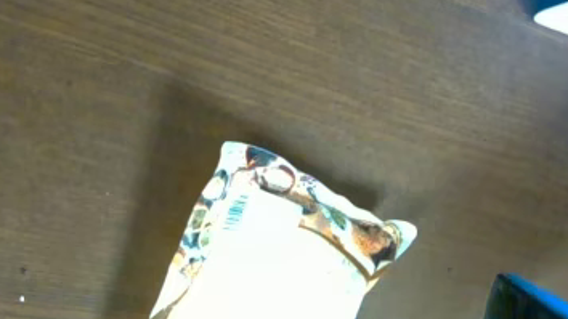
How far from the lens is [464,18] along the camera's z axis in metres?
0.361

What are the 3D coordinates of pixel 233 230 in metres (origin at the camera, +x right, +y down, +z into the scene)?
(-0.029, 0.039, 0.297)

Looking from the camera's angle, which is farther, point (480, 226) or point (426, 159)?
point (480, 226)

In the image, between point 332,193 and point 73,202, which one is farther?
point 332,193

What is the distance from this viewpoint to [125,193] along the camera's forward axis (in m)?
0.294

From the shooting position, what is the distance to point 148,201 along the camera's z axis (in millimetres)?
300

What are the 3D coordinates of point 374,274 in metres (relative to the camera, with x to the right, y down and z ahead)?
(0.054, 0.070, 0.332)

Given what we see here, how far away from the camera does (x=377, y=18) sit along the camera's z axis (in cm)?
33.6

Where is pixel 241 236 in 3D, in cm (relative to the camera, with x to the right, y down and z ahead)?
(-2.5, 4.3, 30.1)

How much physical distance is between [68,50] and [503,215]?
32.0 centimetres

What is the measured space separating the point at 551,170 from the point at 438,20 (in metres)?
0.150

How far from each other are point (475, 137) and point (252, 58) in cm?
17.3

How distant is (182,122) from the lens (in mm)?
299

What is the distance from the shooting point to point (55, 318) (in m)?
0.291

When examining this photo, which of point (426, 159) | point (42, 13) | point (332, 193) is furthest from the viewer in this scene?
point (426, 159)

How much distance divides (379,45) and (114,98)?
0.560 feet

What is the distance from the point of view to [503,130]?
1.271 feet

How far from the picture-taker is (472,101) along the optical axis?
1.227ft

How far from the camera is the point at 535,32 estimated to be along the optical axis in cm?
38.5

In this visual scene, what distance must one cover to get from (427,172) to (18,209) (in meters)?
0.261

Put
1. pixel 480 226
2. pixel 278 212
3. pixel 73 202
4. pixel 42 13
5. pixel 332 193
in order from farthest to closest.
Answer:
pixel 480 226 > pixel 332 193 > pixel 278 212 > pixel 73 202 > pixel 42 13

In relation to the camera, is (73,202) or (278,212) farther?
(278,212)
